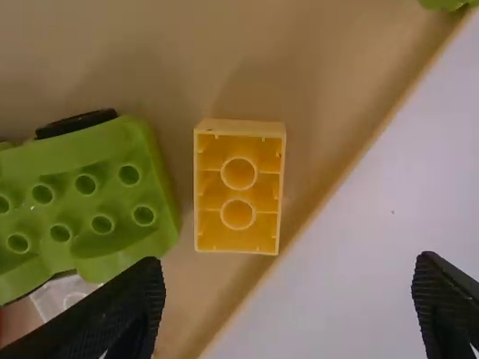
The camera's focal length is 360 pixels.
left or right of the gripper, the yellow block seen at (238, 187)? Left
What's the camera depth reading for the yellow block seen at (238, 187) (mm)? 129 mm
Quick sanity check: is the green wheeled block seen at (86, 197) closer than 200 mm to the end effector tips? Yes
How much should the hand move up or down, in its own frame, to line up with the yellow block seen at (238, 187) (mm)? Up 2 mm
